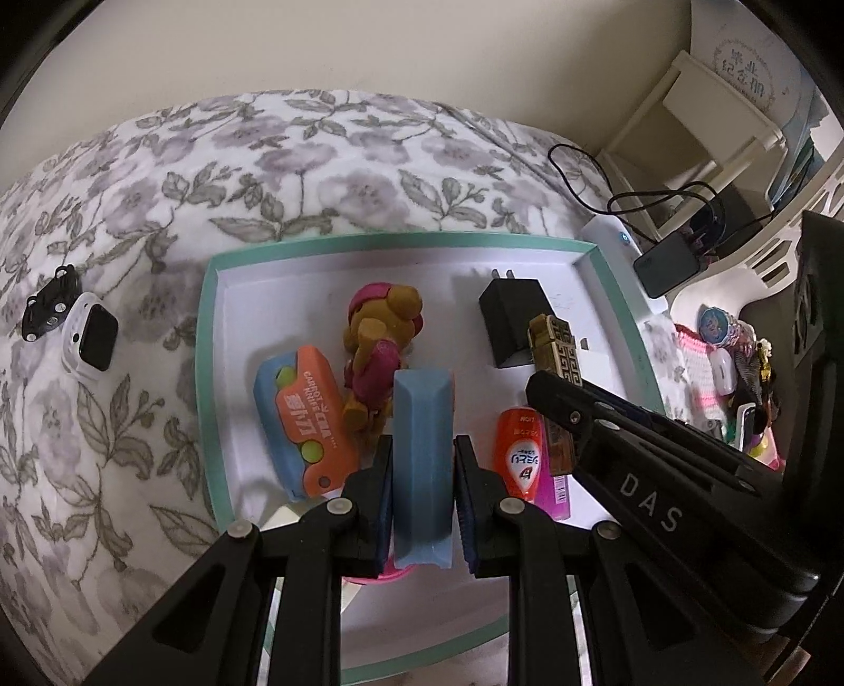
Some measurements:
Q: Please report the distance between the lens and the pink lighter. Round it.
A: 0.17 m
Q: What would you say the width of the blue bar is? Round it.
A: 0.02 m
Q: Seen from the camera, which is farther off, the blue bar or the orange-and-blue toy?
A: the orange-and-blue toy
Q: Seen from the camera, which is farther off, the toy dog or the orange tube?
A: the orange tube
Q: Which is at a greater distance from the camera, the black charger or the floral bedspread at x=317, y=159?
A: the floral bedspread
Q: Estimate the distance that separates the teal-rimmed white tray at x=401, y=240 and the toy dog at x=380, y=349. Round it.
A: 0.08 m
